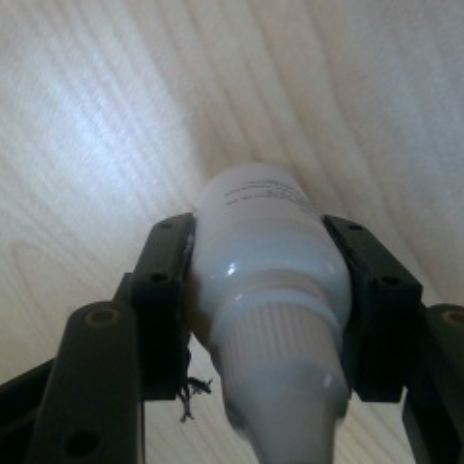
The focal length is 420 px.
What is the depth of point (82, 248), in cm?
14.1
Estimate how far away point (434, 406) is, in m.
0.066
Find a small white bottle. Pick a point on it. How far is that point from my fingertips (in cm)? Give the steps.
Where the fingertips would meet: pixel (247, 256), depth ~ 11.2 cm
Small white bottle: pixel (269, 285), depth ~ 7.1 cm
Forward = object depth - fingertip depth = 7.1 - 11.2 = -4.1 cm
Right of the fingertips ~ 0.1 cm
Down from the fingertips ~ 0.3 cm
Straight-line distance = sqrt(forward**2 + right**2 + down**2) = sqrt((-4.1)**2 + 0.1**2 + 0.3**2) = 4.1 cm
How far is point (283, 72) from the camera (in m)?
0.118
